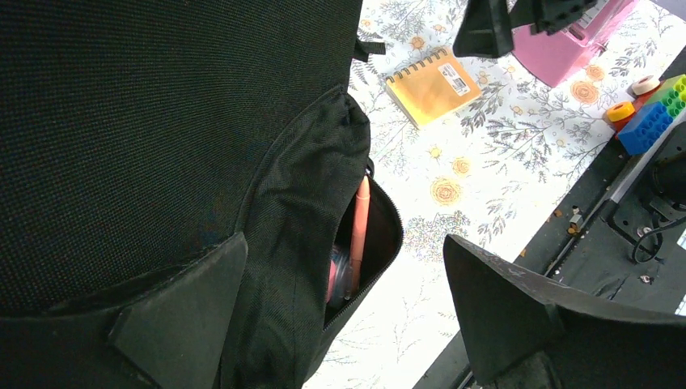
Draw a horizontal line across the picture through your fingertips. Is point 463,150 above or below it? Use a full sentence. In the picture, point 463,150 is above the fingertips.
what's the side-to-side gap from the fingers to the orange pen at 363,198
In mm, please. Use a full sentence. In the left-right direction, the orange pen at 363,198 is displaced from the claw by 17 millimeters to the right.
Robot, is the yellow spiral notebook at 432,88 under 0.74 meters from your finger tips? yes
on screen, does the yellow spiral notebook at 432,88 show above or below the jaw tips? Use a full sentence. In the picture, the yellow spiral notebook at 432,88 is above the jaw tips.
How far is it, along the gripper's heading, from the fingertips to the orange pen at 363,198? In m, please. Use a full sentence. Measured along the approach axis, the fingertips are short of the orange pen at 363,198 by 0.091 meters.
